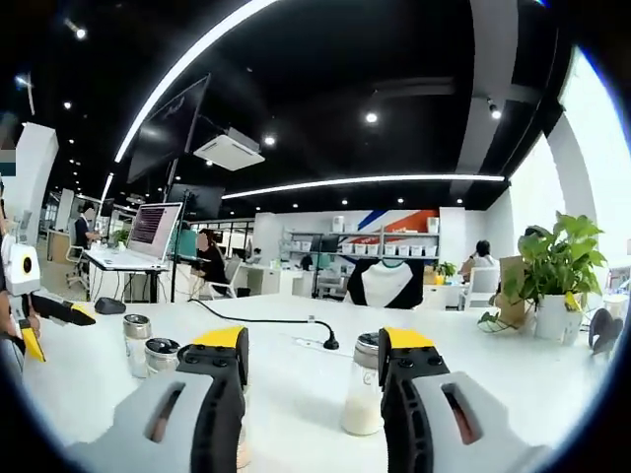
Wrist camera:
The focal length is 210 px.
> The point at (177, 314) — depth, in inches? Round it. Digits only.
19
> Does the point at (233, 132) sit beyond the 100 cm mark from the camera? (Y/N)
Y.
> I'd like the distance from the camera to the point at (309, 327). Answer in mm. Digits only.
584
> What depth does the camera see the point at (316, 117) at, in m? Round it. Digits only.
2.70
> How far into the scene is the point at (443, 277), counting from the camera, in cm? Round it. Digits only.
239
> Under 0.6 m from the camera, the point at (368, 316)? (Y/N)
N.
